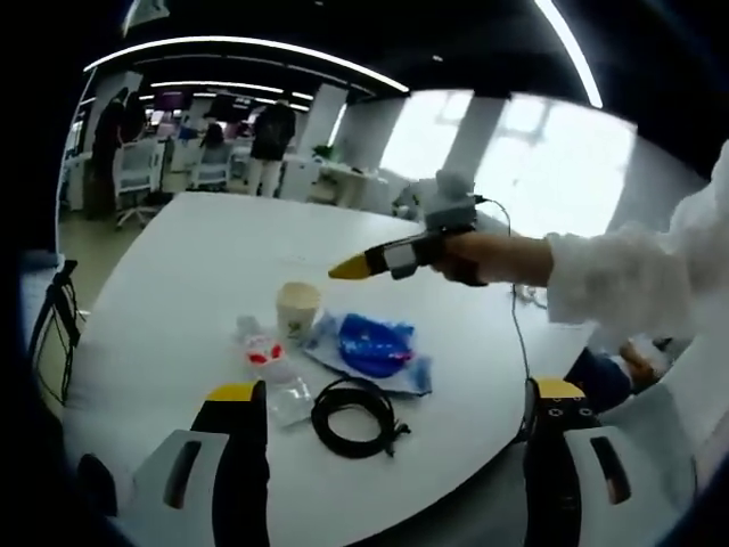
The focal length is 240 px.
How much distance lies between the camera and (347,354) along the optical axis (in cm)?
36.8

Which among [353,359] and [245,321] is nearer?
[245,321]

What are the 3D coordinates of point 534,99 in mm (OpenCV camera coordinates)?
(1810, -2241, 1938)

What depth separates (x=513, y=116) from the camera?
2.241 metres

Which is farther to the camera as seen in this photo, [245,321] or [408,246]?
[245,321]

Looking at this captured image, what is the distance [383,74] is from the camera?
3268mm

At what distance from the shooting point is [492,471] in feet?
0.839

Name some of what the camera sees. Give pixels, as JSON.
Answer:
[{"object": "black cable coil", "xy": [352, 416]}]

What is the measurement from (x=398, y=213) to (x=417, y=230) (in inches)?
47.37

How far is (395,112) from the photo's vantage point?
4.060 m

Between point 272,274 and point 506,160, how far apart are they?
295.3 cm

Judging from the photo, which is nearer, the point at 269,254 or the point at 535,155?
the point at 269,254

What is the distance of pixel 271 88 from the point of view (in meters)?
3.708

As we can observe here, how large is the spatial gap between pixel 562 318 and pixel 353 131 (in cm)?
624.5

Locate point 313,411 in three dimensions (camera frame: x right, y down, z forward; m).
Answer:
(-0.095, 0.167, 0.266)

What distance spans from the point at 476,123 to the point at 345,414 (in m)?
3.602

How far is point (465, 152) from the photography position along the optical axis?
2894mm

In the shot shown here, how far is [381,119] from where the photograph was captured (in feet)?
14.457
